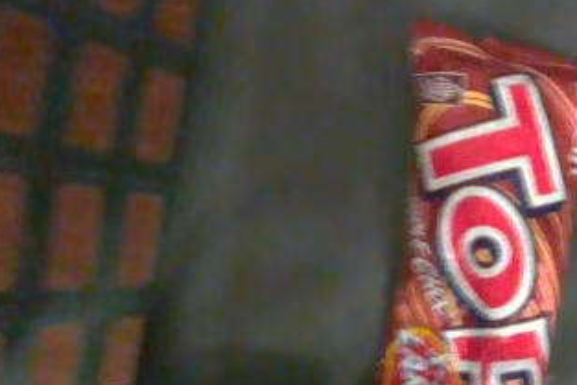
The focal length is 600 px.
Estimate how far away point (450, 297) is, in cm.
15.8
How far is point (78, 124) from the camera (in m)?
0.151
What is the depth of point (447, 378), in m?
0.160
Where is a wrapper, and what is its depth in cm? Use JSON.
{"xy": [506, 96], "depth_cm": 15.2}
